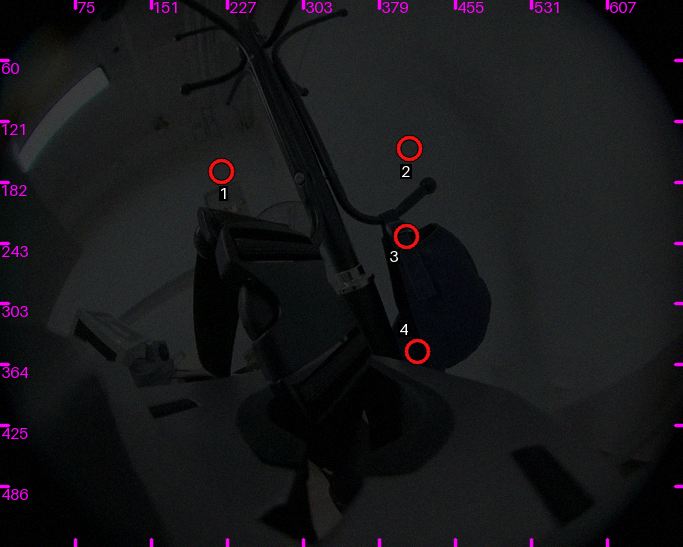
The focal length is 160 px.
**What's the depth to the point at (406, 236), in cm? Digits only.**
16.3

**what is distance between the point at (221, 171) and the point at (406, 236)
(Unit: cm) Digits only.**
251.4

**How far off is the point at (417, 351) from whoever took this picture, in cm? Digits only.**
18.1

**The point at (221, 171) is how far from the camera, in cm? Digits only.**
157.5

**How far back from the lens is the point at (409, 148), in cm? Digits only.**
42.7

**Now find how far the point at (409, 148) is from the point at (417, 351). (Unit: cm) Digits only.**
57.4

